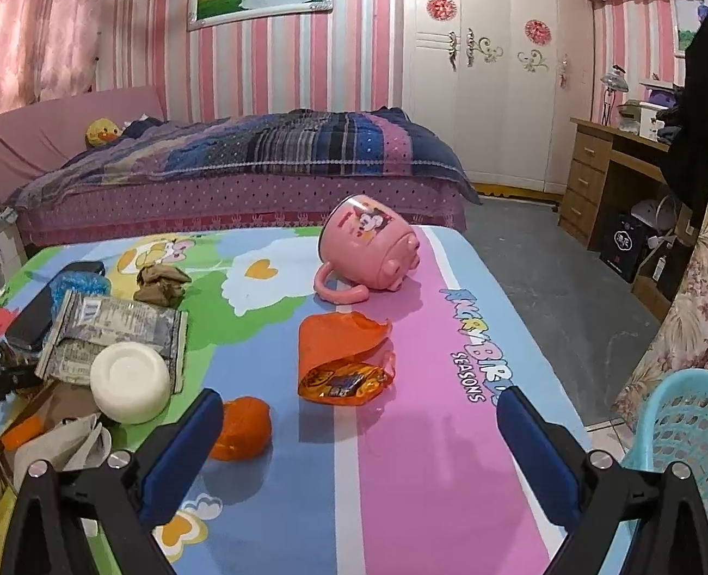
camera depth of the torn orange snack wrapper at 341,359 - 20.1 cm
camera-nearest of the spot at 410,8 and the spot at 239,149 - The spot at 239,149
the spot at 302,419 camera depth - 19.4 cm
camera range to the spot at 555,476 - 6.4 cm
